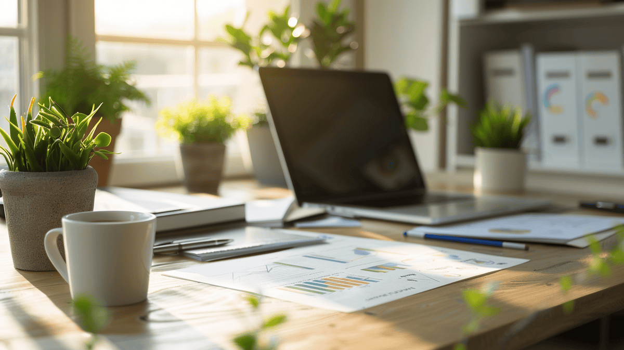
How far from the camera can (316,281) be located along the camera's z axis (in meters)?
0.60

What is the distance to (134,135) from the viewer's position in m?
1.70

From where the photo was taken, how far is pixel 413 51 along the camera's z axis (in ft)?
6.61

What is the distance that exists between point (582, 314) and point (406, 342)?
0.72ft

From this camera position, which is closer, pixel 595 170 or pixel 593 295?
pixel 593 295

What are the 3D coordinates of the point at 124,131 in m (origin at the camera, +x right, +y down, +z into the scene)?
(-0.53, -0.12, 1.67)

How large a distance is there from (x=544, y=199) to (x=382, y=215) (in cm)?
47

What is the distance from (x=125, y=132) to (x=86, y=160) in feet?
3.52

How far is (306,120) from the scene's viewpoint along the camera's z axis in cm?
119

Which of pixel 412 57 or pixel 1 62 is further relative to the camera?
pixel 412 57

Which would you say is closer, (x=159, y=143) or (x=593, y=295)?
(x=593, y=295)

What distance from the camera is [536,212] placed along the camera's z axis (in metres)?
1.13

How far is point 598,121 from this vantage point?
68.6 inches

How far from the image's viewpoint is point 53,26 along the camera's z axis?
1365 mm

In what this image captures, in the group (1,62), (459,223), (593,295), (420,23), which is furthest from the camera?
(420,23)

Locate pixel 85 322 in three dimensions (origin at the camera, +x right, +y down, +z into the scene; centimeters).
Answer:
(-11, 7, 28)

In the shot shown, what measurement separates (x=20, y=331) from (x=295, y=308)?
22 centimetres

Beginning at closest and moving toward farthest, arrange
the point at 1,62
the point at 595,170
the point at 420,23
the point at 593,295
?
the point at 593,295 → the point at 1,62 → the point at 595,170 → the point at 420,23

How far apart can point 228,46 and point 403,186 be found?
81cm

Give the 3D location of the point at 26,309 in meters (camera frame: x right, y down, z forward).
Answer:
(-0.25, 0.12, 0.51)

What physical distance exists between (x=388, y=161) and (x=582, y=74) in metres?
0.82

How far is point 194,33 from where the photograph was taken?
1.73m

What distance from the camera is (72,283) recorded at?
1.71 feet
